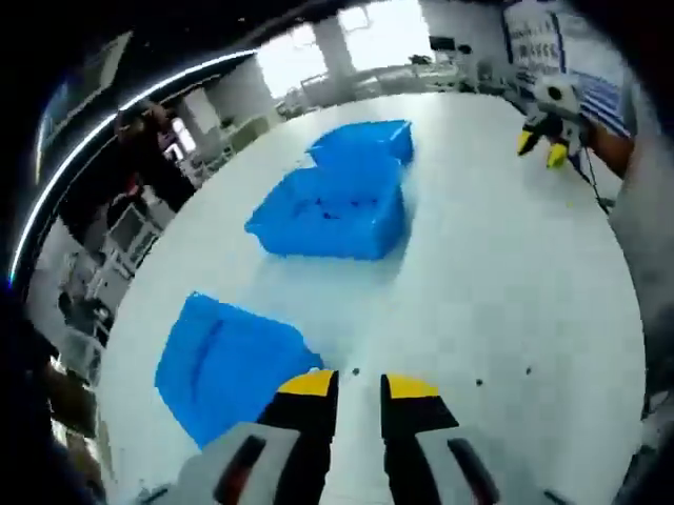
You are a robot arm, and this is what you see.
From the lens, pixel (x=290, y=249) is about 25.2 centimeters away.
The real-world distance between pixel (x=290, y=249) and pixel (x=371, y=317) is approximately 12.8 centimeters.
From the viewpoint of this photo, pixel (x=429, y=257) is 20.5 centimeters away.
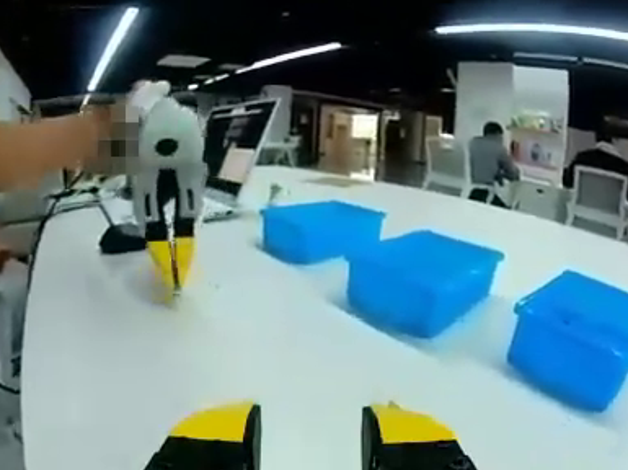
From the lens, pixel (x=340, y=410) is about 20.6 centimeters away.
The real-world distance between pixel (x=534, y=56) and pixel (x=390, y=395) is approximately 531.5 centimeters.
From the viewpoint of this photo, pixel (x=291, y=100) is 453.6 centimeters away.
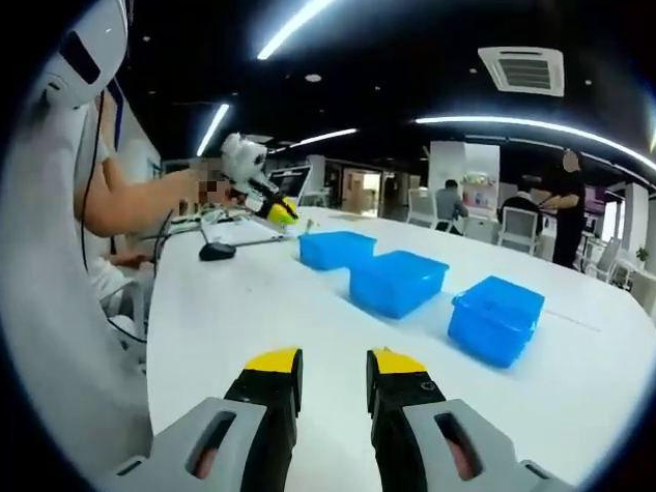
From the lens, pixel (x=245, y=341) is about 23.2 centimeters away.
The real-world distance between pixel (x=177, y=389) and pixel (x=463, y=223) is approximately 325.0 centimeters.
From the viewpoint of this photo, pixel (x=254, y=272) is 43.4 centimeters away.
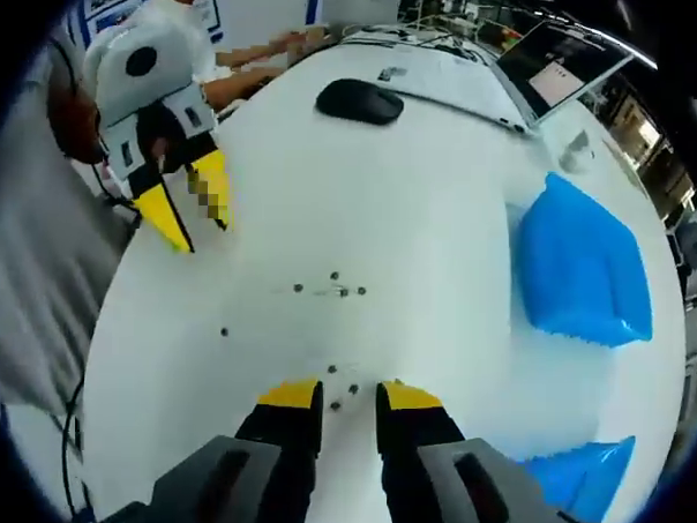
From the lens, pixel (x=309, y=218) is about 17.5 centimeters away.
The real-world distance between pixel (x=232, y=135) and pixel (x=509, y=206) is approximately 30.1 centimeters.
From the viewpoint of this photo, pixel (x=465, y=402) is 11.9 centimeters away.
